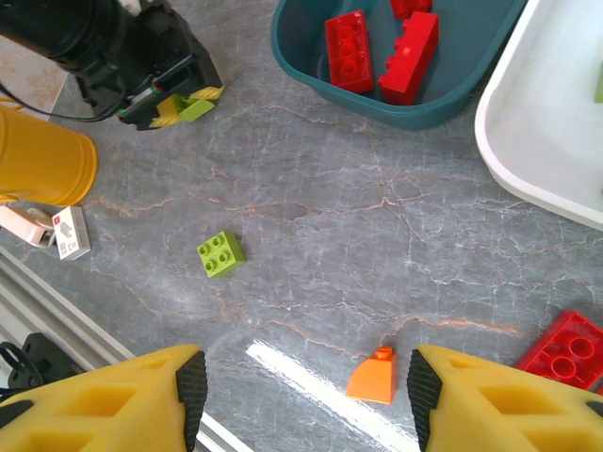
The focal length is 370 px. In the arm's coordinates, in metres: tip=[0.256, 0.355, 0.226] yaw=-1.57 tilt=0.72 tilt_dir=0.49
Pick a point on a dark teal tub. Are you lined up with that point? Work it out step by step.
Dark teal tub: pixel (476, 27)
Where the gripper would land if lowered straight down: (409, 311)
Offset right in the image ≈ 0.063 m
Offset up in the image ≈ 0.222 m
Image right, in the arm's axes = (cos(yaw), sin(yaw)) = (cos(-1.57), sin(-1.57)) = (0.001, -1.000)
Image up, in the arm's axes = (-sin(yaw), cos(yaw)) = (1.000, 0.001)
Move = offset right × image right + offset up × image up = 0.063 × (0.001, -1.000) + 0.222 × (1.000, 0.001) = (0.222, -0.063) m
Goal = tip + move = (0.256, 0.355) + (0.222, -0.063) = (0.478, 0.292) m
Length of the move = √(0.222² + (-0.063)²) = 0.231 m
Lined up (within 0.02 m)? 0.231 ≥ 0.02, so no
